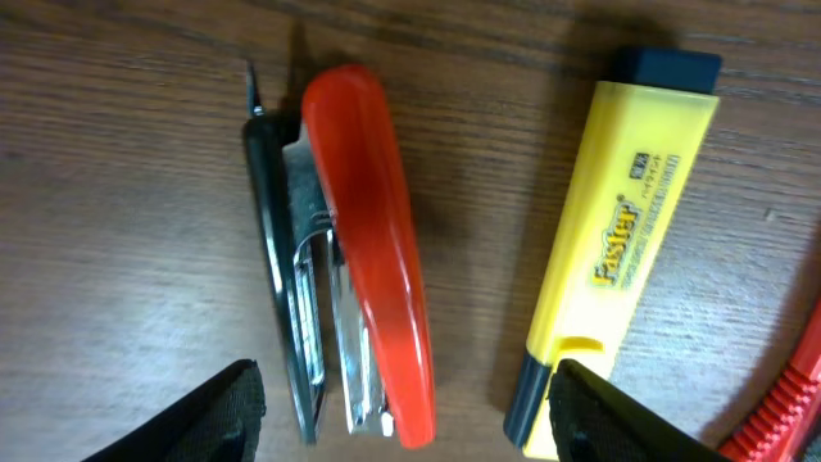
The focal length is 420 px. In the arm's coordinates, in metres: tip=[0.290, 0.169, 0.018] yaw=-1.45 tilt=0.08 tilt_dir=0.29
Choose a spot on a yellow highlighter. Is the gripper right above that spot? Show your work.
Yellow highlighter: pixel (654, 107)
Spot straight below the gripper: (407, 357)
Offset right in the picture ≈ 0.053 m
Offset up in the picture ≈ 0.060 m
Picture right, in the arm's axes = (cos(yaw), sin(yaw)) = (cos(-1.45), sin(-1.45)) = (0.121, -0.993)
Picture up, in the arm's axes = (-sin(yaw), cos(yaw)) = (0.993, 0.121)
Move = offset right · picture right + offset up · picture up = 0.053 · (0.121, -0.993) + 0.060 · (0.993, 0.121) = (0.066, -0.045) m
Goal = tip + move = (0.290, 0.169) + (0.066, -0.045) = (0.356, 0.124) m
Distance to move = √(0.066² + (-0.045)²) = 0.080 m
Lined up (within 0.02 m)? 0.080 ≥ 0.02, so no
